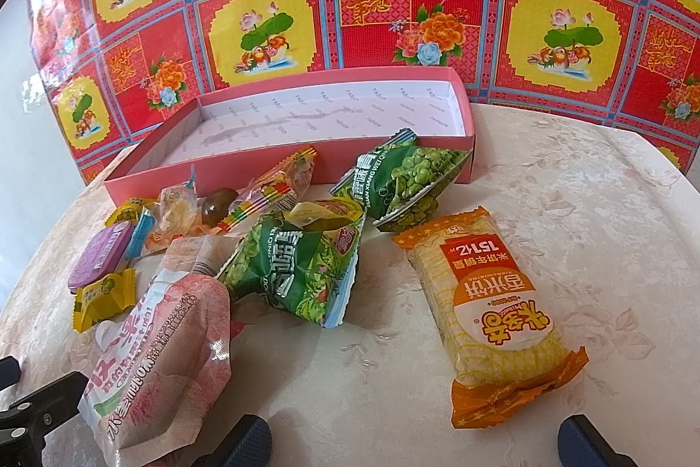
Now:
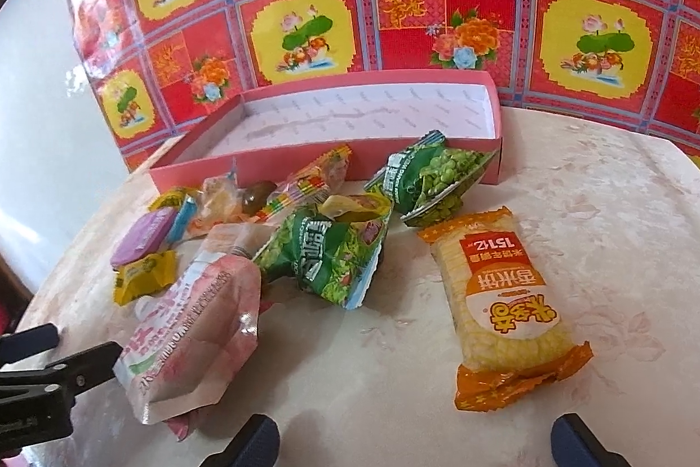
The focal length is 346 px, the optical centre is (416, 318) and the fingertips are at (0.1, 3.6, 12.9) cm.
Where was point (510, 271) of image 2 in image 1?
[498, 276]
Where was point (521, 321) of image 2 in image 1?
[515, 330]
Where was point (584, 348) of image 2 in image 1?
[579, 354]
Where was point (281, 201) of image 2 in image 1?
[244, 210]
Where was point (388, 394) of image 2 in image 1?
[375, 415]
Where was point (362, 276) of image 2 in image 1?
[339, 290]
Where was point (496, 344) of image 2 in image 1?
[491, 356]
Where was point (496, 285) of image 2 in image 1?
[485, 293]
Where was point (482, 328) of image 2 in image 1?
[475, 340]
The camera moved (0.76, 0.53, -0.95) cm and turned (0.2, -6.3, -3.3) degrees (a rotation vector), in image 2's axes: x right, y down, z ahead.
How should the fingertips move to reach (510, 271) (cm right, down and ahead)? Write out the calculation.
In image 1: (498, 276)
Lens distortion: small
Corrected for the turn = (498, 276) rotated by (-0.2, 6.3, 3.3) degrees = (542, 282)
Disparity in x = 542 − 510 = 32 px
Pixels from centre = 542 − 416 = 126 px
Depth = (focal length × move right − pixels from centre × move ahead) / disparity = (346 × 0.76 − 126 × (-0.95)) / 32 = (262.96 − (-119.7)) / 32 = 382.66 / 32 = 12.0 cm
Right of the camera ≈ 3.4 cm
Down from the camera ≈ -1.7 cm
Offset = (right, down, depth) − fingertips = (3.4, -1.7, 12.0) − (0.1, 3.6, 12.9) = (3.3, -5.3, -0.9) cm
Between the fingers? no
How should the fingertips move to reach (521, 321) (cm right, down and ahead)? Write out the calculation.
In image 1: (515, 330)
Lens distortion: small
Corrected for the turn = (515, 330) rotated by (-0.2, 6.3, 3.3) degrees = (557, 339)
Disparity in x = 557 − 521 = 36 px
Pixels from centre = 557 − 416 = 141 px
Depth = (focal length × move right − pixels from centre × move ahead) / disparity = (346 × 0.76 − 141 × (-0.95)) / 36 = (262.96 − (-133.95)) / 36 = 396.91 / 36 = 11.0 cm
Right of the camera = (x − centre x) × depth / focal length = (521 − 416) × 11.0 / 346 = 3.3 cm
Down from the camera = (y − centre y) × depth / focal length = (321 − 318) × 11.0 / 346 = 0.1 cm
Offset = (right, down, depth) − fingertips = (3.3, 0.1, 11.0) − (0.1, 3.6, 12.9) = (3.2, -3.5, -1.9) cm
Between the fingers? no
